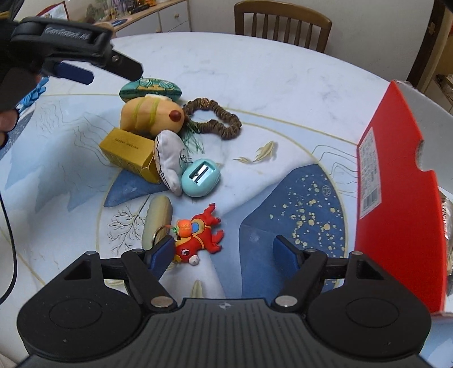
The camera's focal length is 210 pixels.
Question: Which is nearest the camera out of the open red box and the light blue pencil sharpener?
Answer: the open red box

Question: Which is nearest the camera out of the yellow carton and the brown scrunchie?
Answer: the yellow carton

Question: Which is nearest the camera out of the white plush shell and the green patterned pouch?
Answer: the white plush shell

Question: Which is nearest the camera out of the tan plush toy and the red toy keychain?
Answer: the red toy keychain

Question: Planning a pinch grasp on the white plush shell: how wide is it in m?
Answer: 0.026 m

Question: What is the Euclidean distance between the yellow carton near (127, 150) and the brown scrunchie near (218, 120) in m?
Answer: 0.116 m

